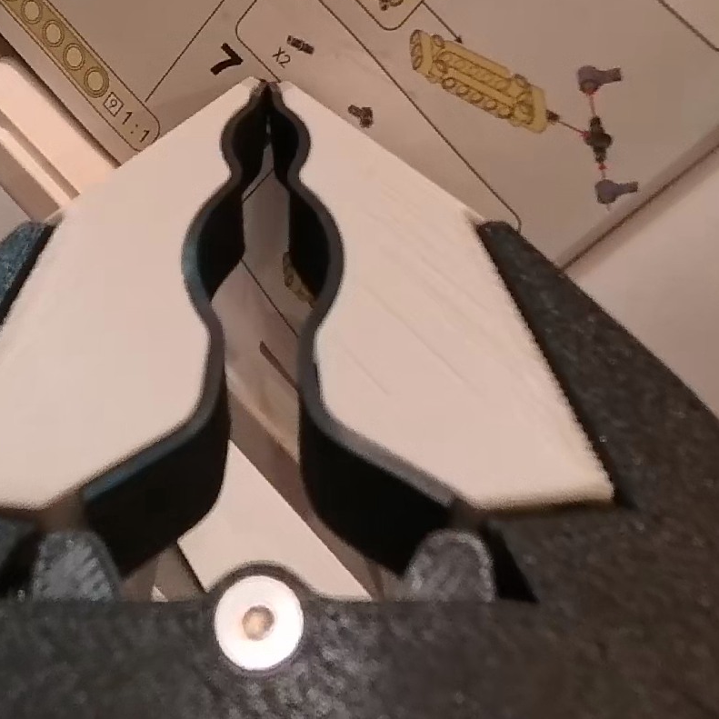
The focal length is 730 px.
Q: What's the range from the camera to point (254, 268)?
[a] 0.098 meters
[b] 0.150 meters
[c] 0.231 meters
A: [b]
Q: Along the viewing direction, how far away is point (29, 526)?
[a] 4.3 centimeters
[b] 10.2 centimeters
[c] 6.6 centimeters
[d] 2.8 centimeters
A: [c]
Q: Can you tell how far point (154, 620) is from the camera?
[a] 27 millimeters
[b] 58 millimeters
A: [b]
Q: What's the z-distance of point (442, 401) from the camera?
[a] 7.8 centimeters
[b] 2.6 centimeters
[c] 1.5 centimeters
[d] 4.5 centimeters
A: [a]
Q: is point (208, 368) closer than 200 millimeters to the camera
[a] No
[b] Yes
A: [b]
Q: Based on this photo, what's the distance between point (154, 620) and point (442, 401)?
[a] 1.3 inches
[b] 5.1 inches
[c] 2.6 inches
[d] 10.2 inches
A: [a]
